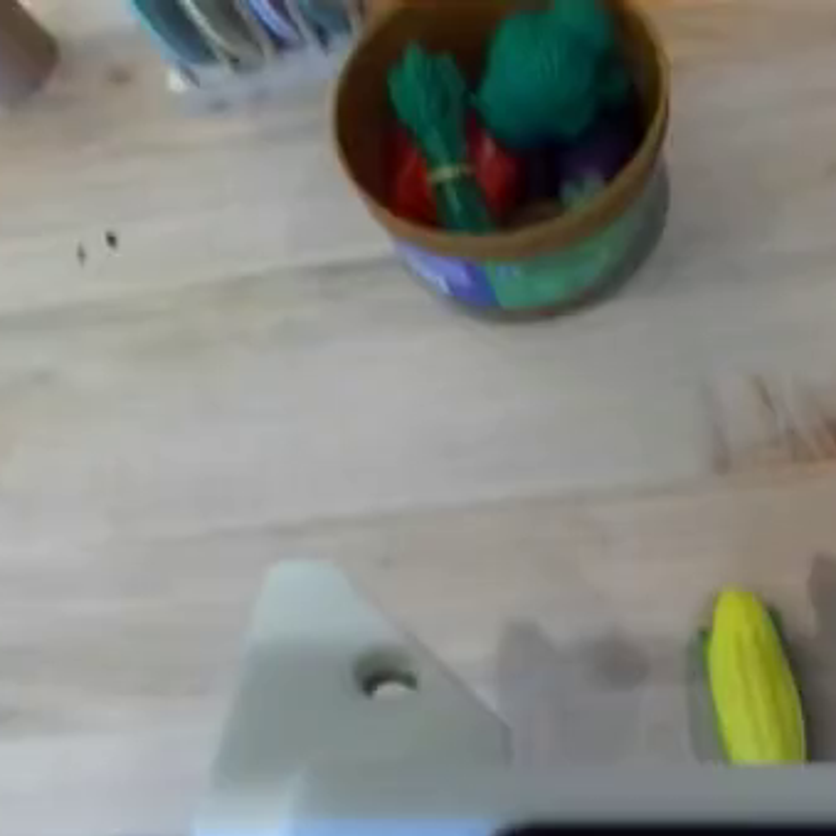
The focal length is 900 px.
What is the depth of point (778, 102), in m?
0.45
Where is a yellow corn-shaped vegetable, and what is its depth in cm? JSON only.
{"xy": [755, 679], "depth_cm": 34.9}
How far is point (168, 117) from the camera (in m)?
0.52
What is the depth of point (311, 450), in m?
0.44
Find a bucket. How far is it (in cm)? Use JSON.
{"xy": [511, 149], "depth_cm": 39.8}
